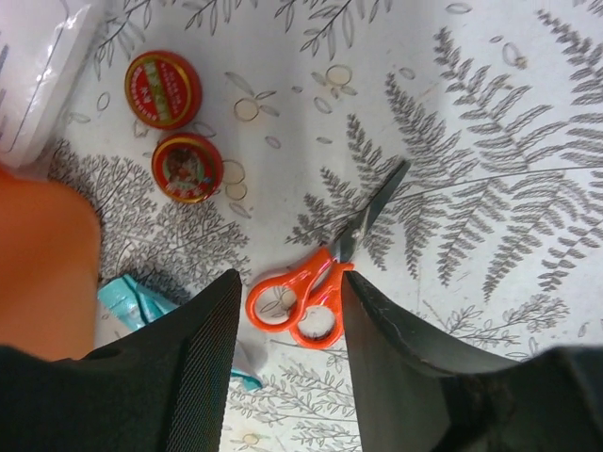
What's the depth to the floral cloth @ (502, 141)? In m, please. 0.138 metres
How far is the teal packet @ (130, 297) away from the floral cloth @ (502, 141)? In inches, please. 6.3 inches
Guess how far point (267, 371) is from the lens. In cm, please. 19.2 centimetres
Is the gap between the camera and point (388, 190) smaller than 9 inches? yes
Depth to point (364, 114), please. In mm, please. 140 millimetres
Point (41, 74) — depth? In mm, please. 125 millimetres
